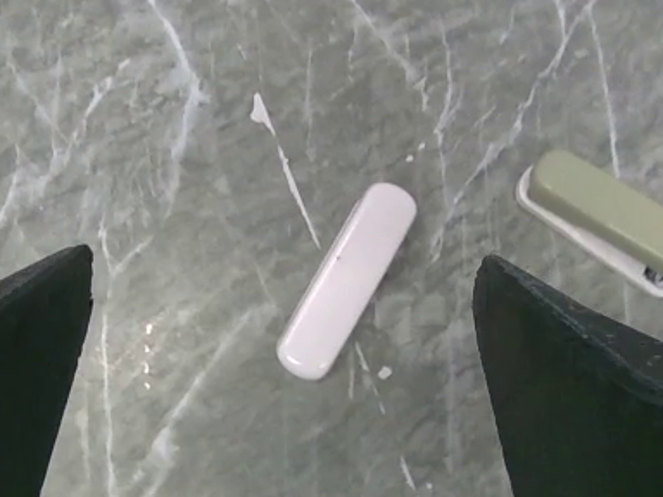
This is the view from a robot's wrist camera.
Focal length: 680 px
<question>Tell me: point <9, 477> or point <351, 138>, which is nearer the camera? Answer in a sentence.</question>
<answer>Pretty sure it's point <9, 477>.</answer>
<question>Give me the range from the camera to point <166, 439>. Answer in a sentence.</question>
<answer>The camera is 35.4cm from point <166, 439>.</answer>
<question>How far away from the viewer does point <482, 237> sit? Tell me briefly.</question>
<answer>Looks like 39.0cm.</answer>
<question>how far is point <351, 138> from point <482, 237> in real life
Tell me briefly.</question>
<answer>9.4cm or so.</answer>
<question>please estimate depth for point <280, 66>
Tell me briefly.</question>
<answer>39.5cm from the camera.</answer>
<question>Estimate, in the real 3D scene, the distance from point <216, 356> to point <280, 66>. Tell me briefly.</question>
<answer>Straight line: 17.1cm.</answer>
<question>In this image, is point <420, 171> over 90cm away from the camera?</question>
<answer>no</answer>
